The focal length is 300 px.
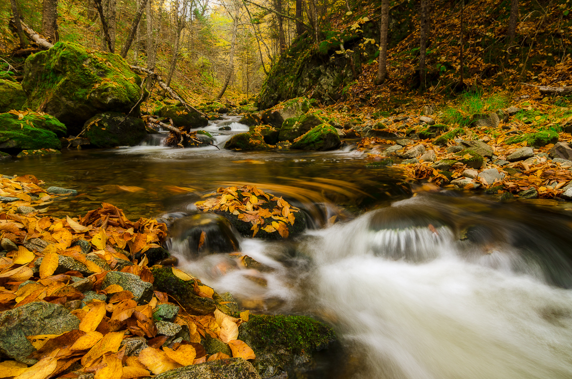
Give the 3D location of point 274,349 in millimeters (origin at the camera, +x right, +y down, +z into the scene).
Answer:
(-71, 1000, 1852)

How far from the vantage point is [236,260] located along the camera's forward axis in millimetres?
3068

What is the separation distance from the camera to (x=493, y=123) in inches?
299

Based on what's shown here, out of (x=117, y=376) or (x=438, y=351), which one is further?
(x=438, y=351)

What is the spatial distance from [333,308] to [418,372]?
2.70ft

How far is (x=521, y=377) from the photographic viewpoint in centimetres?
198

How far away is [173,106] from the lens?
487 inches

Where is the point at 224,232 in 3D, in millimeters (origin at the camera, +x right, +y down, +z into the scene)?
(-659, 468, 3250)

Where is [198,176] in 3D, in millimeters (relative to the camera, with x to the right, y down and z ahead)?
(-1736, -259, 6081)

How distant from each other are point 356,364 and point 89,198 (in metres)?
3.82

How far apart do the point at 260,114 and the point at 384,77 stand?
19.2ft

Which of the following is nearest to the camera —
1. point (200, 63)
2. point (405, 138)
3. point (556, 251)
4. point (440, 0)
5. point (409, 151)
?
point (556, 251)

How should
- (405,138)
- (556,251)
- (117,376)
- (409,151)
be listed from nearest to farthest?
(117,376) → (556,251) → (409,151) → (405,138)

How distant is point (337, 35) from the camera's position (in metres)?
15.1

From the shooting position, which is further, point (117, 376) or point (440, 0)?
point (440, 0)

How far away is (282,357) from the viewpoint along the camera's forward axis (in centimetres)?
184

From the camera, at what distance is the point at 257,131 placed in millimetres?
10581

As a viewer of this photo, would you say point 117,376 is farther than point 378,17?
No

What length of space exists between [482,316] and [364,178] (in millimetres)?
3402

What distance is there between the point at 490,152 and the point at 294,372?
6.13m

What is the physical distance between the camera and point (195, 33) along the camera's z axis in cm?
2874

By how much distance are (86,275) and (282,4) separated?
24626 millimetres

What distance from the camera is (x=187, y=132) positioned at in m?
11.4
